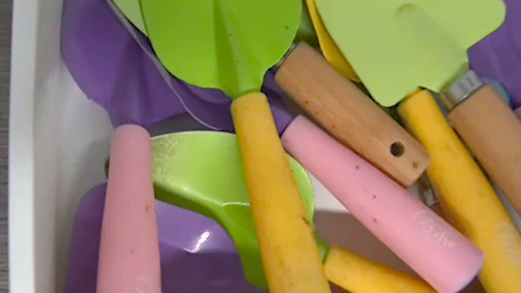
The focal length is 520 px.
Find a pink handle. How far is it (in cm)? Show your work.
Location: (438, 253)
Edges: (291, 123), (470, 280)
Size in the image = √((470 - 291)² + (280 - 123)²) = 238 px
True size ≈ 9.6 cm
Depth = focal length × true size / size in the image = 520 × 9.6 / 238 = 21.0 cm
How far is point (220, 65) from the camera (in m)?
0.216
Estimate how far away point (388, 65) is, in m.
0.228
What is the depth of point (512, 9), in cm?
24.5
